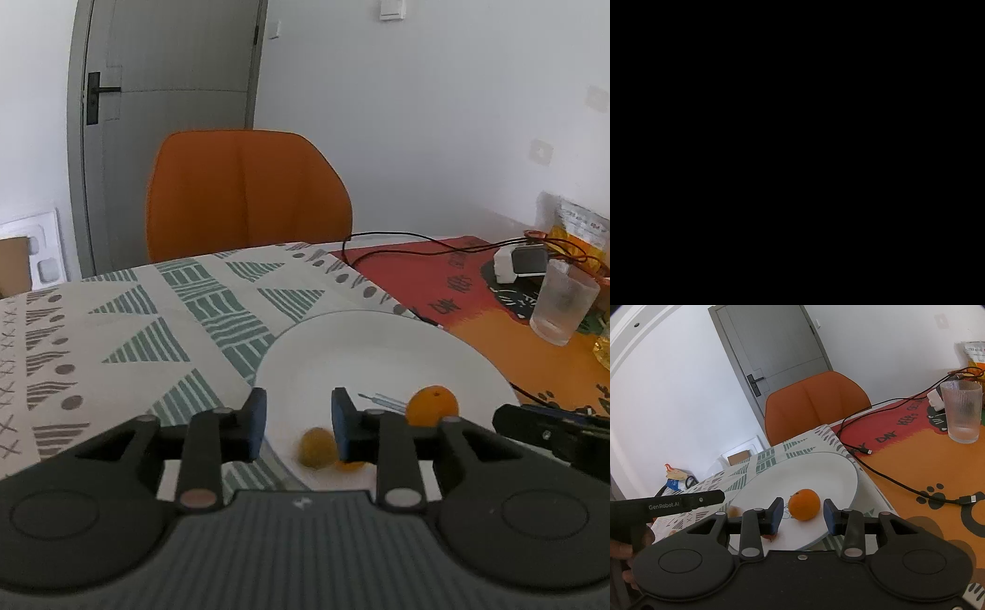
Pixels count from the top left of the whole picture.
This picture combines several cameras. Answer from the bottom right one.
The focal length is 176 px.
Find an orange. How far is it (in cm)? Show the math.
Location: (804, 504)
Endpoints: (789, 511), (819, 498)
Apparent size = sqrt((819 - 789)^2 + (511 - 498)^2) = 33 px
Physical size ≈ 4.3 cm
Distance = focal length * physical size / apparent size = 176 * 4.3 / 33 = 22.9 cm
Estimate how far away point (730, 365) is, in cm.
142.2
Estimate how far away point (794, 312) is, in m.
1.29
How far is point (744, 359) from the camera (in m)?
1.42
